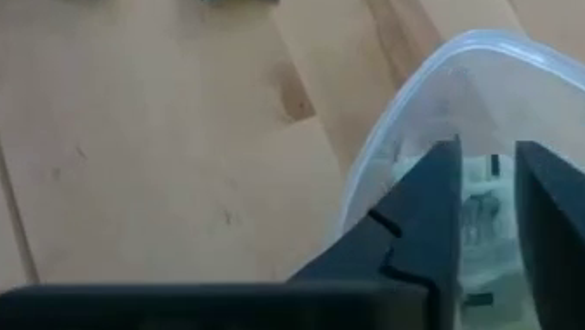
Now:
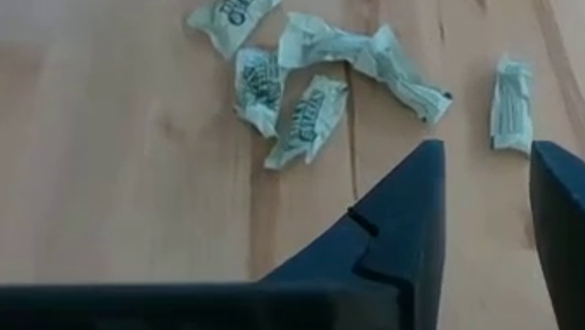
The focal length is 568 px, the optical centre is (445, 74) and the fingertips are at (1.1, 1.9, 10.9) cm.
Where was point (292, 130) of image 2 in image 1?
out of view
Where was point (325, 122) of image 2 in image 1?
out of view
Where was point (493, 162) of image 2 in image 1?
[219, 19]
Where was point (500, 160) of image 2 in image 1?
[229, 14]
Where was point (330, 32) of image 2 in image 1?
out of view
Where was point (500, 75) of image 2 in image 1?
out of view
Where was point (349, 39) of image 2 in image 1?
out of view
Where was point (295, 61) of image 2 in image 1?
out of view
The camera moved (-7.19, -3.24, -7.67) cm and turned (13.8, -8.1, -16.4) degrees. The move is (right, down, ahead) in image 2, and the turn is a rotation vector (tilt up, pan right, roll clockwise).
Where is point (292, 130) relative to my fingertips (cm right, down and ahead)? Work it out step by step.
In image 1: out of view, so can't triangulate
Estimated depth ≈ 24.9 cm
Right of the camera = (x - centre x) × depth / focal length = (292 - 445) × 24.9 / 568 = -6.7 cm
Down from the camera = (y - centre y) × depth / focal length = (130 - 74) × 24.9 / 568 = 2.5 cm
From the fingertips = (right, down, depth) - fingertips = (-6.7, 2.5, 24.9) - (1.1, 1.9, 10.9) = (-7.8, 0.6, 14.0) cm
Would closing now pinch that exact spot? no
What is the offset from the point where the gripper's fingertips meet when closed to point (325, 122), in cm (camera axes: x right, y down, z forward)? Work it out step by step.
In image 1: out of view, so can't triangulate
Estimated depth ≈ 25.6 cm
Right of the camera = (x - centre x) × depth / focal length = (325 - 445) × 25.6 / 568 = -5.4 cm
Down from the camera = (y - centre y) × depth / focal length = (122 - 74) × 25.6 / 568 = 2.2 cm
From the fingertips = (right, down, depth) - fingertips = (-5.4, 2.2, 25.6) - (1.1, 1.9, 10.9) = (-6.5, 0.3, 14.7) cm
Would closing now pinch that exact spot? no
